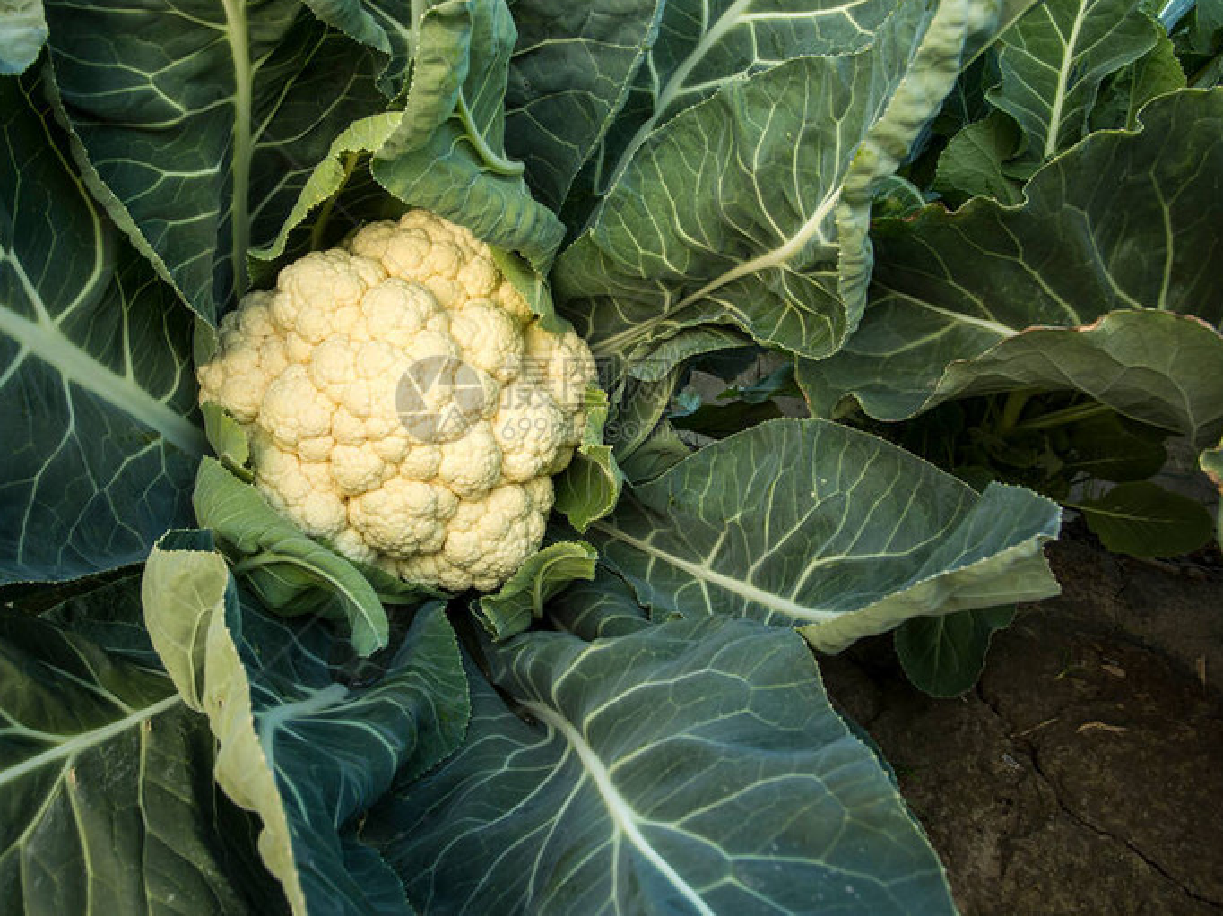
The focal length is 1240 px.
> Nearer to camera: the green leaf near (1096, 282), or the white midrib near (723, 579)?
the green leaf
